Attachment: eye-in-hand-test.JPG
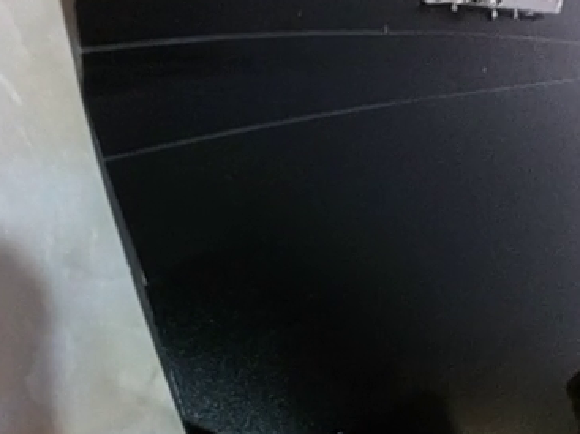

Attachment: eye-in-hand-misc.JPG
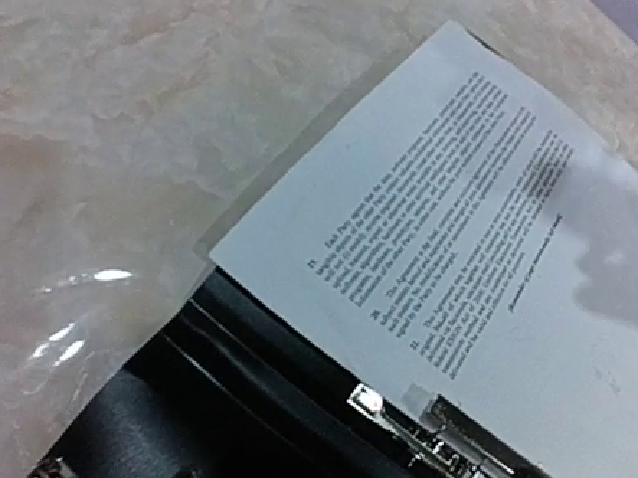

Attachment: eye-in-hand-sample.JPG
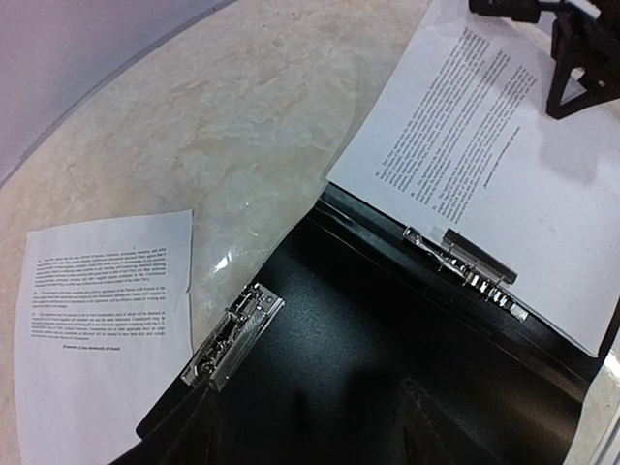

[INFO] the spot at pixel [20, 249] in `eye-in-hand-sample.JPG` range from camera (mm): 277
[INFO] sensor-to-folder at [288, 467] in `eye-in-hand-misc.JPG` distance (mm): 183
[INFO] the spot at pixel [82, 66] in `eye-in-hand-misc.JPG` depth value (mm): 245
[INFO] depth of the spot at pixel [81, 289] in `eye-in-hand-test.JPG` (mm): 84
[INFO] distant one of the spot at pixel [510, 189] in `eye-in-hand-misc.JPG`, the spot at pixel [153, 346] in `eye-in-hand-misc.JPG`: spot at pixel [510, 189] in `eye-in-hand-misc.JPG`
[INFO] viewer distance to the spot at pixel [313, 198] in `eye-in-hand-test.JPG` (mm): 117
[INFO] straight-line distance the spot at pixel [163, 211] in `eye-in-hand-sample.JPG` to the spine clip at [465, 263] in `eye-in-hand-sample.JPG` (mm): 266
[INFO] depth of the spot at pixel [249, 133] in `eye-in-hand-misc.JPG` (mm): 252
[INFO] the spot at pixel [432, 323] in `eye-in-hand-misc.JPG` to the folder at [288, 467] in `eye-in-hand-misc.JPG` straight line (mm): 87
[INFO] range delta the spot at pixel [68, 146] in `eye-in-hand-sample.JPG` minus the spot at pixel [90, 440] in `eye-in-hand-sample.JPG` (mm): 123
